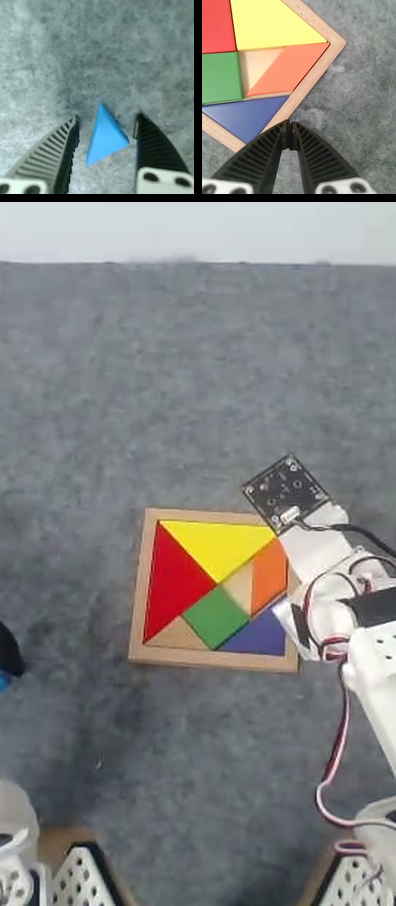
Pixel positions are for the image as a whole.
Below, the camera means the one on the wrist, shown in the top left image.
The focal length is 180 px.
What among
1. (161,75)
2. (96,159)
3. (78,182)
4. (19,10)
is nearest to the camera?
(19,10)

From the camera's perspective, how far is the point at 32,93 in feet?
0.342

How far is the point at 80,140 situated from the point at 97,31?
7.2cm

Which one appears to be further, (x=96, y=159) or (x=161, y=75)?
(x=96, y=159)

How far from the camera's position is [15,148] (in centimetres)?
12.5

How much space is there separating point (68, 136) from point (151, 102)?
0.054 metres

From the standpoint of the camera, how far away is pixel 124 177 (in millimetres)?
150

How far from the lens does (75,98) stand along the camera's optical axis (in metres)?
0.108

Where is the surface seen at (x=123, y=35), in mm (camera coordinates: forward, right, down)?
(91, 13, -31)

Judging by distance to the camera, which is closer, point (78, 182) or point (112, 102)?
point (112, 102)

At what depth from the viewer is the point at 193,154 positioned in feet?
0.461

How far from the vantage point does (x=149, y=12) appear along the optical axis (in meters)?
0.086

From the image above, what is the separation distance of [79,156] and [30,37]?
87 millimetres

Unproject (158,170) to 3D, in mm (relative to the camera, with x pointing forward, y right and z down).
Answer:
(77, 26, 31)

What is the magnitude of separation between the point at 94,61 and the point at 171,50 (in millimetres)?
41

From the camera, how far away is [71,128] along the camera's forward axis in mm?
108

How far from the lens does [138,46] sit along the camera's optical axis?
0.308 feet

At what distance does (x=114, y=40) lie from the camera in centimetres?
9.2

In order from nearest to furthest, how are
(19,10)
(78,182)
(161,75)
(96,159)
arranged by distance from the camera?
(19,10)
(161,75)
(96,159)
(78,182)

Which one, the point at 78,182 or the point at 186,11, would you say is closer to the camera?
the point at 186,11

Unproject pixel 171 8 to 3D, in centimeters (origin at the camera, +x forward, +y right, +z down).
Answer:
(8.6, 3.5, -4.1)

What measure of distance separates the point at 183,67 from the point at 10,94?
0.098 meters

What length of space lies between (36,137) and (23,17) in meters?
0.074
